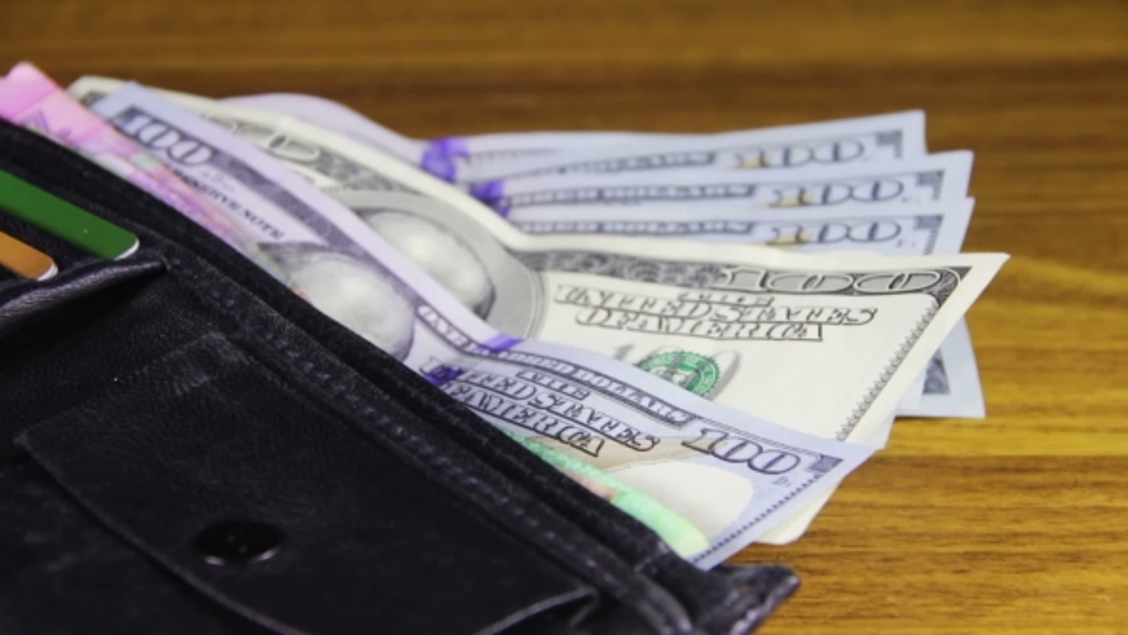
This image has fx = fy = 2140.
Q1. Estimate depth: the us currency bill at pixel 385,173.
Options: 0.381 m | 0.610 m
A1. 0.381 m

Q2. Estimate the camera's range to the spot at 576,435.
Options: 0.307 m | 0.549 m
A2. 0.307 m

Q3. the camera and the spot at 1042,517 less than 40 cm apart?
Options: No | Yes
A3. Yes

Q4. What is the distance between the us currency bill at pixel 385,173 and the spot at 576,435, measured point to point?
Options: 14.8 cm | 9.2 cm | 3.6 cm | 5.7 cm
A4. 9.2 cm

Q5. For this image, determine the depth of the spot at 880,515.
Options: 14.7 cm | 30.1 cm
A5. 30.1 cm

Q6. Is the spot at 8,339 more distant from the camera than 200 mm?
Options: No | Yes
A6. Yes

